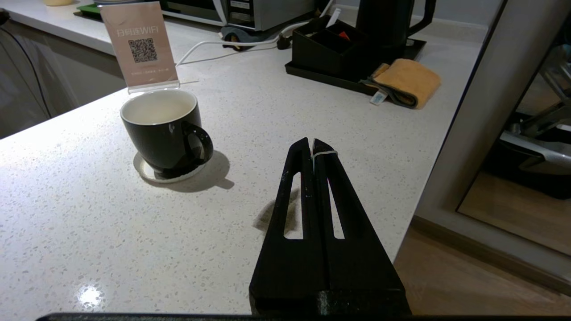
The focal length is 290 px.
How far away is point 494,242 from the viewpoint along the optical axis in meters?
1.15

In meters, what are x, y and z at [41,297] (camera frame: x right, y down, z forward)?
(-0.235, 0.126, 0.275)

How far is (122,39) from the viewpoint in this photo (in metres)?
0.53

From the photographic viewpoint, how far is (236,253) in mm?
316

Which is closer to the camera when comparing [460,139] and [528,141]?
[460,139]

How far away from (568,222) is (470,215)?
2.150ft

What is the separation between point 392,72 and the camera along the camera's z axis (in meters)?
0.59

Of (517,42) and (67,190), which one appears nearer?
(67,190)

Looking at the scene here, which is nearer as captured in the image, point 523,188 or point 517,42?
point 517,42

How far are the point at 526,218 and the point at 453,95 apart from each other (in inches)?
48.39

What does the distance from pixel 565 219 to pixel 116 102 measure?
76.45 inches

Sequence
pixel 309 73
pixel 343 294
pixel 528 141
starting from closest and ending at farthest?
pixel 343 294 → pixel 309 73 → pixel 528 141

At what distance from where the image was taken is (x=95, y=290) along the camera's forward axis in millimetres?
280

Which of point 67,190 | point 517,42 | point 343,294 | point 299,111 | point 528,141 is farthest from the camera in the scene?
point 528,141

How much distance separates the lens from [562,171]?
1.42 m

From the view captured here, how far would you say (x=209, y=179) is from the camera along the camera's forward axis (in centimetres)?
39.9

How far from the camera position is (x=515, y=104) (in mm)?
847

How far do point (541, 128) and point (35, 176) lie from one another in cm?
204.3

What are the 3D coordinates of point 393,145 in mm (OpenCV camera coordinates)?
(171, -32, 459)

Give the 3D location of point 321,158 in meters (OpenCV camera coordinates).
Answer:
(0.013, -0.003, 0.108)

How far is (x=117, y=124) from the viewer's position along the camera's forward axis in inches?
19.48

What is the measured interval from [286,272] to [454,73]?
0.74m

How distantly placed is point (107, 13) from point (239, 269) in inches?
19.49
